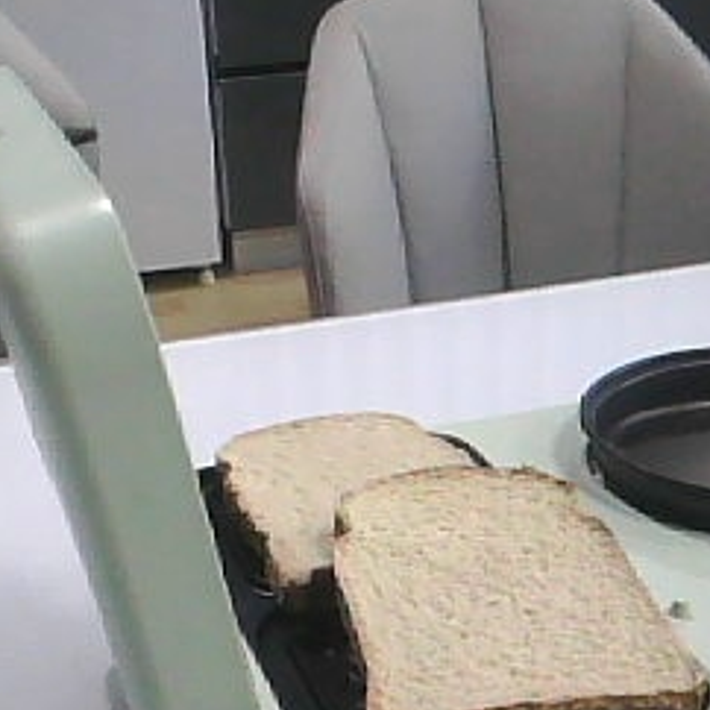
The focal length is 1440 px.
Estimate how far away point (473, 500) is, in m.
0.531
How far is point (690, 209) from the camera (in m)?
1.435
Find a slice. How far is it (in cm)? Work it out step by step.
Position in the image: (503, 617)
Endpoints: (348, 618), (646, 594)
Apparent size = sqrt((646 - 348)**2 + (618 - 594)**2) = 299 px
Real size ~ 10.3 cm
Depth = focal length * real size / apparent size = 1440 * 10.3 / 299 = 49.6 cm
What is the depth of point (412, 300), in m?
1.463
